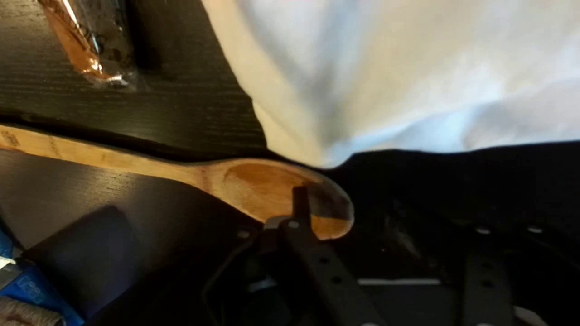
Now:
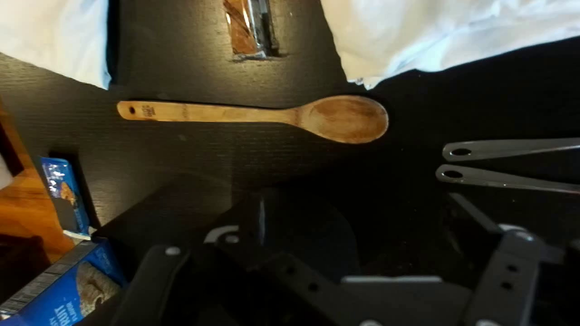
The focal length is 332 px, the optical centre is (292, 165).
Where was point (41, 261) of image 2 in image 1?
hidden
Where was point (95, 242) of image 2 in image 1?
[19, 269]
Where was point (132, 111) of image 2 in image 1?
out of view
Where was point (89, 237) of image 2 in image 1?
[13, 260]
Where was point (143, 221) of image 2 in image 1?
[64, 255]
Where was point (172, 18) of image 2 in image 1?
out of view
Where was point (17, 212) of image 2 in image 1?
hidden
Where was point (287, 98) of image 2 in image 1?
[187, 149]
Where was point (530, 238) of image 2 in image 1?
on the gripper
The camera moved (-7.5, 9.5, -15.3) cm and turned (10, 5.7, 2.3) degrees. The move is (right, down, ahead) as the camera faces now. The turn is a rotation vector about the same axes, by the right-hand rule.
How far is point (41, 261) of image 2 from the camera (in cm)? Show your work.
Match in image 1: hidden, so can't triangulate
Estimated depth ~ 192.7 cm
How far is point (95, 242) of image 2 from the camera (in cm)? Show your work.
Match in image 1: (19, 269)
Lens distortion: small
With the camera's turn undone = (19, 269) rotated by (-10, -5.7, -2.3) degrees = (-62, 366)
Disparity in x = -62 - 95 = -157 px
Pixels from centre = -62 - 292 = -354 px
Depth = (focal length * move right - pixels from centre * move ahead) / disparity = (332 * (-7.5) - (-354) * (-15.3)) / (-157) = (-2490 - 5416.2) / (-157) = -7906.2 / (-157) = 50.4 cm
